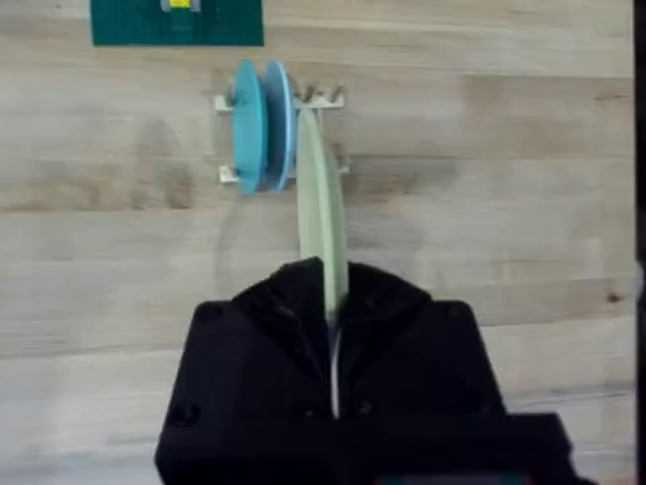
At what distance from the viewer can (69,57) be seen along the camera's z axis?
46.3cm

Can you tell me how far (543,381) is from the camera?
0.55 m

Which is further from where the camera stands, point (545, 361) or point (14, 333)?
point (545, 361)

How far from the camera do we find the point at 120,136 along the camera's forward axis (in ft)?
1.55

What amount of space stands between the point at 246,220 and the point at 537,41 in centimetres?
37.6

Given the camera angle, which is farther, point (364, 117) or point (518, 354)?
point (518, 354)

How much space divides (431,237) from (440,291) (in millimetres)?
59

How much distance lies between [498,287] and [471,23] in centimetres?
28.9

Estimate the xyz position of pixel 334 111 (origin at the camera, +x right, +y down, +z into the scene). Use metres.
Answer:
(0.012, -0.136, 0.505)

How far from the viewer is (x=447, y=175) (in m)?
0.53

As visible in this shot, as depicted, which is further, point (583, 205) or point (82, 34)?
point (583, 205)

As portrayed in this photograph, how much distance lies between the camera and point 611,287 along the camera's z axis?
0.56m

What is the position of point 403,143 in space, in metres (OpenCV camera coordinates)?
(0.085, -0.105, 0.518)

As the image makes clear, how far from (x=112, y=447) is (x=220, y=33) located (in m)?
0.42

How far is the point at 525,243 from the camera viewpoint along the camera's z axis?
0.54m

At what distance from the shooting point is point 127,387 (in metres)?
0.48

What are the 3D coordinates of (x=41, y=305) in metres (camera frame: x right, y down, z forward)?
(-0.264, 0.059, 0.465)

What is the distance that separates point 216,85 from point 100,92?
0.11 meters

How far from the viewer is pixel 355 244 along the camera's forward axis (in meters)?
0.51

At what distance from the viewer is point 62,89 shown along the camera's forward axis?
1.519 ft

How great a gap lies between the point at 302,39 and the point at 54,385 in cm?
41.4
